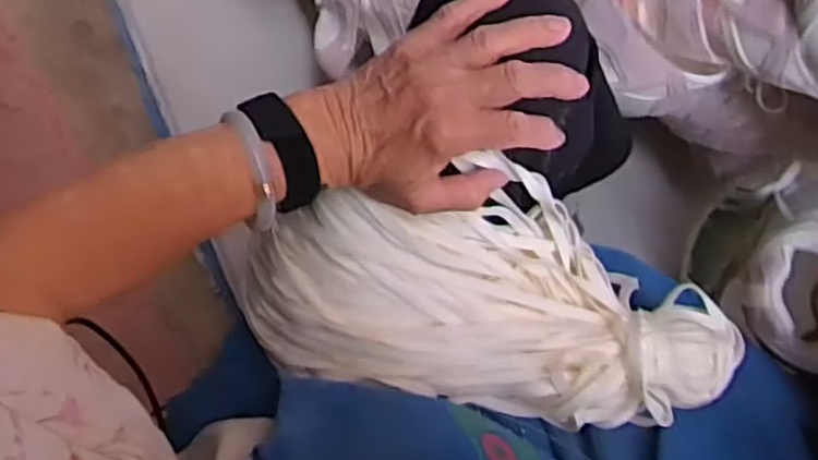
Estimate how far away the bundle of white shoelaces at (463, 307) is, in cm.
50.4
